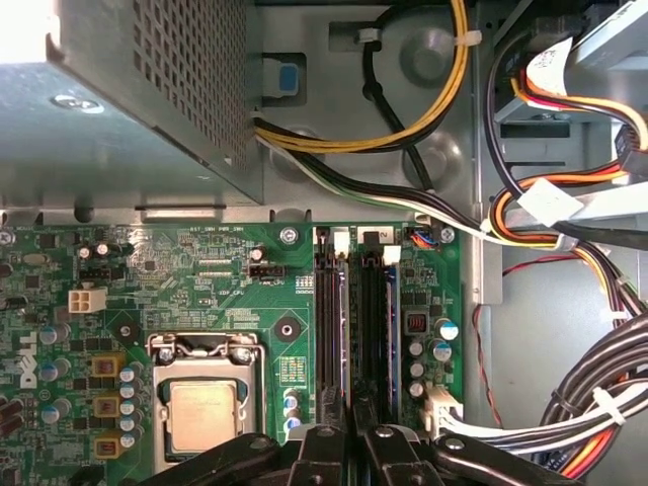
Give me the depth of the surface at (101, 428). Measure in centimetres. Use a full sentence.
In camera coordinates, the surface at (101, 428) has a depth of 18.4 cm.
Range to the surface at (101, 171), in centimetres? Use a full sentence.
In this image, the depth of the surface at (101, 171) is roughly 10.9 cm.
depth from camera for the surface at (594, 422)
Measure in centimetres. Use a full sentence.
The distance between the camera and the surface at (594, 422) comes out to 12.9 cm.
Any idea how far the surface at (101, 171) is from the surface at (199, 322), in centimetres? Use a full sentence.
In the real scene, the surface at (101, 171) and the surface at (199, 322) are separated by 9.4 cm, point to point.
